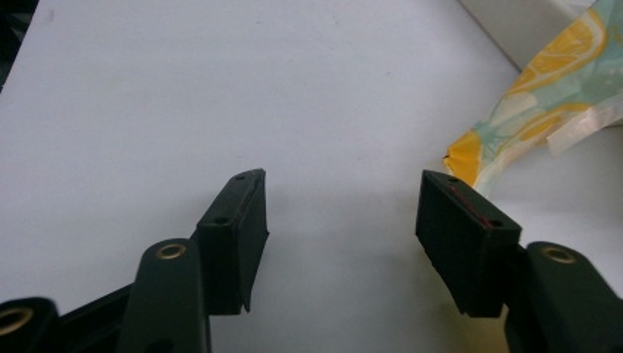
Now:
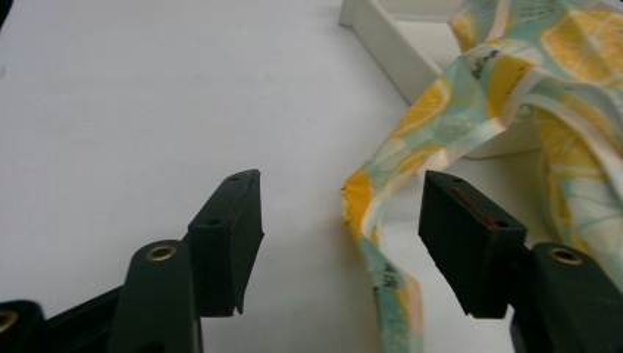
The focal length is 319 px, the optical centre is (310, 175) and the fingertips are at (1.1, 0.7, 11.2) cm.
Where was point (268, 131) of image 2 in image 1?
[339, 87]
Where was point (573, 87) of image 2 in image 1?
out of view
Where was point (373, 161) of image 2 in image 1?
[489, 122]
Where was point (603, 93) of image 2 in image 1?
out of view
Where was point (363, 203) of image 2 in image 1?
[470, 176]
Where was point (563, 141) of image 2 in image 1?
out of view
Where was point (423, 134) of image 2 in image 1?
[566, 87]
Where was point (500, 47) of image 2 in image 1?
out of view
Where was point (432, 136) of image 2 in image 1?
[579, 89]
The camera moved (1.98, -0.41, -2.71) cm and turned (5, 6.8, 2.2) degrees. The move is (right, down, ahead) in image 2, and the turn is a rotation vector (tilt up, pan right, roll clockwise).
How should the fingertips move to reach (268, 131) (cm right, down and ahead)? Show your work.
In image 1: (339, 87)
Lens distortion: small
Without the rotation = (339, 87) rotated by (-5, -6.8, -2.2) degrees = (298, 116)
Shift in x = 298 - 268 = 30 px
Pixels from centre = 298 - 310 = -12 px
Depth = (focal length · move right - pixels from centre · move ahead) / shift = (319 · 1.98 - (-12) · (-2.71)) / 30 = (631.62 - 32.52) / 30 = 599.1 / 30 = 20.0 cm
Right of the camera = (x - centre x) · depth / focal length = (268 - 310) · 20.0 / 319 = -2.6 cm
Down from the camera = (y - centre y) · depth / focal length = (131 - 175) · 20.0 / 319 = -2.8 cm
From the fingertips = (right, down, depth) - fingertips = (-2.6, -2.8, 20.0) - (1.1, 0.7, 11.2) = (-3.7, -3.5, 8.8) cm
Would closing now pinch that exact spot? no
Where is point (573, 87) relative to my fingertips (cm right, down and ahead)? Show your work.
In image 1: out of view, so can't triangulate
Depth by eye ≈ 13.4 cm
Right of the camera ≈ 11.2 cm
Down from the camera ≈ -3.8 cm
From the fingertips = (right, down, depth) - fingertips = (11.2, -3.8, 13.4) - (1.1, 0.7, 11.2) = (10.1, -4.5, 2.2) cm
Would closing now pinch that exact spot? no
